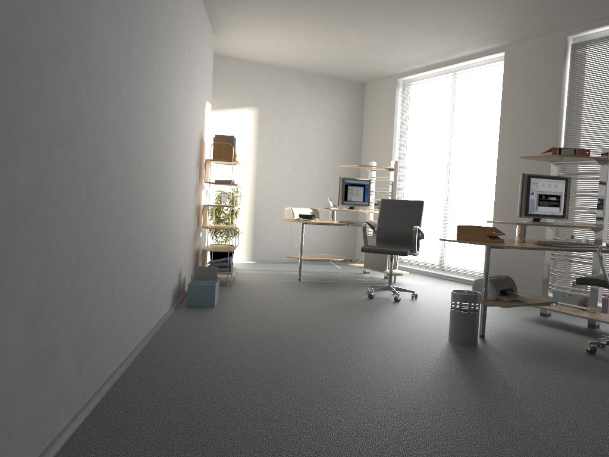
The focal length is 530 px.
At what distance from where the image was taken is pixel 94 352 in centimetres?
245

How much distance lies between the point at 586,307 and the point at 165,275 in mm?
4022

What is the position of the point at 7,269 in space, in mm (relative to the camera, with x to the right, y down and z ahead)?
(-893, 122, 1586)

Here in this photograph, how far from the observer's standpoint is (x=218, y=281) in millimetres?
5003

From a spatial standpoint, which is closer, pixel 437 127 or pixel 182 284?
pixel 182 284

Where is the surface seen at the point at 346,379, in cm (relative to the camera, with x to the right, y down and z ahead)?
(23, 84, 294)

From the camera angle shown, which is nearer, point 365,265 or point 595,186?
point 595,186

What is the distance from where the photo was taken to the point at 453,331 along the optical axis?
3.88 meters

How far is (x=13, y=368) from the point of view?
5.43ft

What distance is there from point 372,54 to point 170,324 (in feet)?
15.7

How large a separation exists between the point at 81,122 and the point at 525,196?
12.0 feet

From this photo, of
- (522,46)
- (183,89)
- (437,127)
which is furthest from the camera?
(437,127)

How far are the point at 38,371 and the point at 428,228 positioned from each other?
6.59m

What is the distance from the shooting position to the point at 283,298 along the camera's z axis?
17.2 feet

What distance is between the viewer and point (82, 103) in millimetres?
2153

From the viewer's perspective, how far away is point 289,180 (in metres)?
8.25

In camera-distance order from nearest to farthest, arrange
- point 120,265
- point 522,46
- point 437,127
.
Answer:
point 120,265 → point 522,46 → point 437,127

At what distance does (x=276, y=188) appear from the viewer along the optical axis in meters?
8.15

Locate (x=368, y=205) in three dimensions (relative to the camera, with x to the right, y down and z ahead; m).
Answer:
(0.85, -0.30, 7.02)

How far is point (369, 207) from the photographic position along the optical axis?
7.34 metres

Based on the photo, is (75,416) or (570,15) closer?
(75,416)

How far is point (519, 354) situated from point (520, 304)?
0.49 m

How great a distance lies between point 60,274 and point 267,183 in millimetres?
6125
